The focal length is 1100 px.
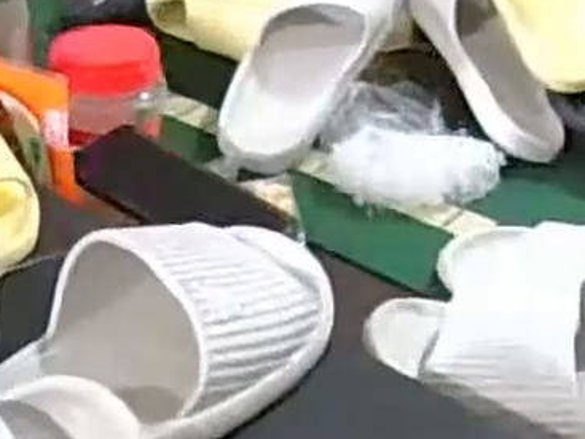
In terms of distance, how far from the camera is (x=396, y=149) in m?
0.977

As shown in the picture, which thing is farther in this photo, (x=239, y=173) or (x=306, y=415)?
(x=239, y=173)

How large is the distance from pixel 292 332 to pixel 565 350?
0.711ft

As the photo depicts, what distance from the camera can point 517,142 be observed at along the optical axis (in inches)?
40.12

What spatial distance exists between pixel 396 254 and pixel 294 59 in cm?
23.4

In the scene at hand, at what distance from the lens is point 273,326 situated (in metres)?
0.559

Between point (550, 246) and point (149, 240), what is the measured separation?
0.347 metres

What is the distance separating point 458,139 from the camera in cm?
98.2

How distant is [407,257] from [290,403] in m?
0.324

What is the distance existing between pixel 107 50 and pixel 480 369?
1.242 feet

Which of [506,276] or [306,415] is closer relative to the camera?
[306,415]

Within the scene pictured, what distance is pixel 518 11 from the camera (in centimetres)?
104.2

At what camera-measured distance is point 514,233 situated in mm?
834

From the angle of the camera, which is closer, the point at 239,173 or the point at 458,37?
the point at 239,173

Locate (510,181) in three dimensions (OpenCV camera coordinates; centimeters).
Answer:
(20.0, -3.7, 105.6)

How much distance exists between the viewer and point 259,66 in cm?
99.7

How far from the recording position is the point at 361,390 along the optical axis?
564mm

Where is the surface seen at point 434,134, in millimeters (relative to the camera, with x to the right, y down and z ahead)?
(122, -75, 984)

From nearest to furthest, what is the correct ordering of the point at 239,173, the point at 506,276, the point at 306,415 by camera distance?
the point at 306,415 < the point at 506,276 < the point at 239,173

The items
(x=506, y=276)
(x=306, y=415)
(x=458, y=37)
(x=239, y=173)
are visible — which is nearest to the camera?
(x=306, y=415)

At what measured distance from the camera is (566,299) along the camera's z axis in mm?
740

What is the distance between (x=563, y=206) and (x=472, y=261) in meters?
0.237

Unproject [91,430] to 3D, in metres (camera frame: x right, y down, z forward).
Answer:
(-0.085, 0.089, 0.466)
